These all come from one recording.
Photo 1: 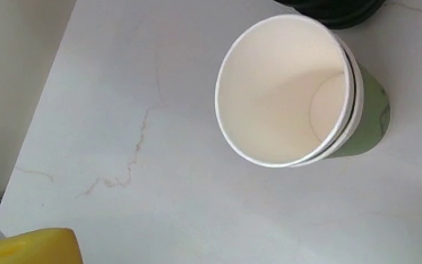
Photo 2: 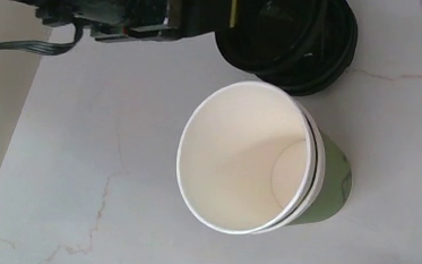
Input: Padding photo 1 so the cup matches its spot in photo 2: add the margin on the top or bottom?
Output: top
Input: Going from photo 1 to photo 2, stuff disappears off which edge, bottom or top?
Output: bottom
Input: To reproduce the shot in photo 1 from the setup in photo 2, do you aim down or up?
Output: down
